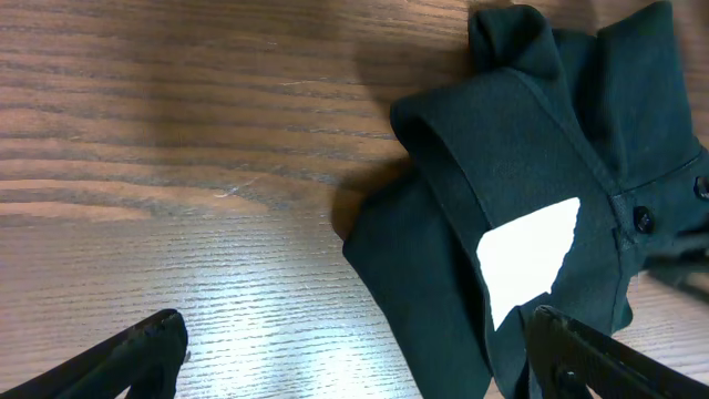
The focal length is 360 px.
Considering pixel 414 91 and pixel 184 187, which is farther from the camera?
pixel 414 91

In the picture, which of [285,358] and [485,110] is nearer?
[485,110]

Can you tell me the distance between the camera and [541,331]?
0.09m

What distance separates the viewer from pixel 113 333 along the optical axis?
7.36 inches

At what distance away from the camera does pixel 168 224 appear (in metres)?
0.19

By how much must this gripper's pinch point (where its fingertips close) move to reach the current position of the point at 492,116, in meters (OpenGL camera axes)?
(0.061, 0.071, -0.064)

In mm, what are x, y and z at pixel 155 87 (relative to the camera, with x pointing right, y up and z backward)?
(-103, 57, -181)

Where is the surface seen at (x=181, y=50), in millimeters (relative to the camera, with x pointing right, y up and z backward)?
(-90, 76, -183)

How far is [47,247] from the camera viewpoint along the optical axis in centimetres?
17.6

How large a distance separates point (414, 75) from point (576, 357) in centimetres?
17.8

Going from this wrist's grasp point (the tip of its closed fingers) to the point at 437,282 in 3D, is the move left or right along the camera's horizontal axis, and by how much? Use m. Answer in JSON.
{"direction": "right", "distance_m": 0.041}

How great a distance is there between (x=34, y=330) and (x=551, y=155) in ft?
0.86

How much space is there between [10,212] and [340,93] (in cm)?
17.4

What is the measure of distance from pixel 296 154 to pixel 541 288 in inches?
5.67

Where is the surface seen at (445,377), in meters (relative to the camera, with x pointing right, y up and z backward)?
(0.047, -0.095, -0.192)

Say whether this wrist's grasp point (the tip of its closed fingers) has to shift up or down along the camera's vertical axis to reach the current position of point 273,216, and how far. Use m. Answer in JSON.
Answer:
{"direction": "up", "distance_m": 0.024}

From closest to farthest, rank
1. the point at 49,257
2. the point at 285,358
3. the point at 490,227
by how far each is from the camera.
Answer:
1. the point at 490,227
2. the point at 49,257
3. the point at 285,358

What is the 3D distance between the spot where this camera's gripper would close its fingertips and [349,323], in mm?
133

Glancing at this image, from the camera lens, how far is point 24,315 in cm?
17.6

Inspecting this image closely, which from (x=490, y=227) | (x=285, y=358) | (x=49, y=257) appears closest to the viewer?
(x=490, y=227)

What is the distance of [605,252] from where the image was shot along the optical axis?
0.17 meters

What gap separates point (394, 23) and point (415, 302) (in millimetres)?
158

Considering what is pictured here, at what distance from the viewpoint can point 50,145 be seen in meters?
0.17

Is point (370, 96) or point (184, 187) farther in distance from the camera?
point (370, 96)

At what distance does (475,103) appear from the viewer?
0.526ft

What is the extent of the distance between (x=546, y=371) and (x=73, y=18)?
0.24 meters

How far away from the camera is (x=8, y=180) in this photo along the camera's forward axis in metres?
0.17
